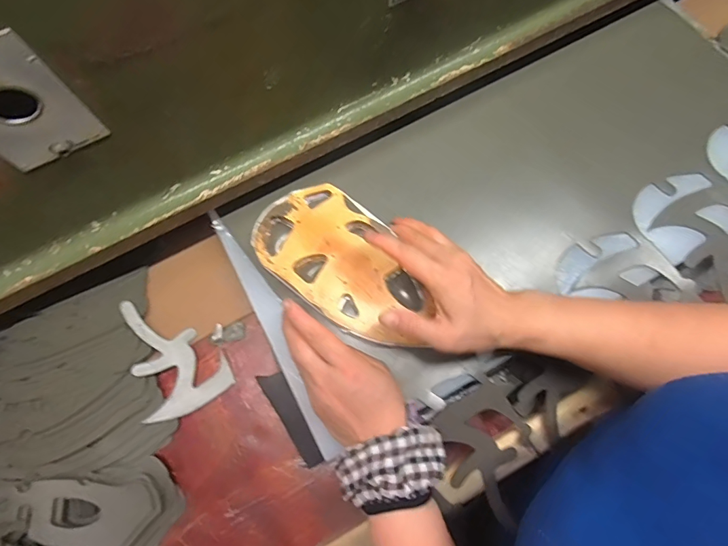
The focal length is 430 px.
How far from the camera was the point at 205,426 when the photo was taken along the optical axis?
43.5 cm

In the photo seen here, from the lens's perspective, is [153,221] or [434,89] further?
[434,89]

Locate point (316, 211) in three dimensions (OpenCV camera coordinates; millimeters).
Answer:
(-46, -60, 420)

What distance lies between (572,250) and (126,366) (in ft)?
1.511

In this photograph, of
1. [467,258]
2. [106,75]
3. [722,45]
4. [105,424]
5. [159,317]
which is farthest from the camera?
[722,45]

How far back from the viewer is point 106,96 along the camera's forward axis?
0.270 metres

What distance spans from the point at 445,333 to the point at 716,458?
175mm

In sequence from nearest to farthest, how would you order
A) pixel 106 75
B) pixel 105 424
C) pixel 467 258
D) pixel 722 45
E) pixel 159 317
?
pixel 106 75
pixel 467 258
pixel 105 424
pixel 159 317
pixel 722 45

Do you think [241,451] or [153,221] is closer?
[153,221]

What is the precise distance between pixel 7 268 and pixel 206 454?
245 millimetres

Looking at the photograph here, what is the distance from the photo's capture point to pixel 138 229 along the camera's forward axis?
383 mm

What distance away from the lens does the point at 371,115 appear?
410mm

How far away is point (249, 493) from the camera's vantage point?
425mm

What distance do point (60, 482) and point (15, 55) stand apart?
0.356m

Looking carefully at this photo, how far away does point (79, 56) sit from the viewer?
0.241 meters

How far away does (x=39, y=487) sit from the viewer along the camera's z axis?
1.256ft

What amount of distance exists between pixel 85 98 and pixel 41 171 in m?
0.070

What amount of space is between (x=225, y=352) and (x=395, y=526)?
23.6 cm

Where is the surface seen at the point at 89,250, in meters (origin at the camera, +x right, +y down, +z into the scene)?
(-0.239, -0.020, 0.376)

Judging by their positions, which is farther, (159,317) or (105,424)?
(159,317)

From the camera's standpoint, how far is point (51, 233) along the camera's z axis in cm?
36.1

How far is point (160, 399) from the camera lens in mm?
430

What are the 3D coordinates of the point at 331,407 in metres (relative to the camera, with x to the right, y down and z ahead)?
(-0.028, 0.112, 0.360)
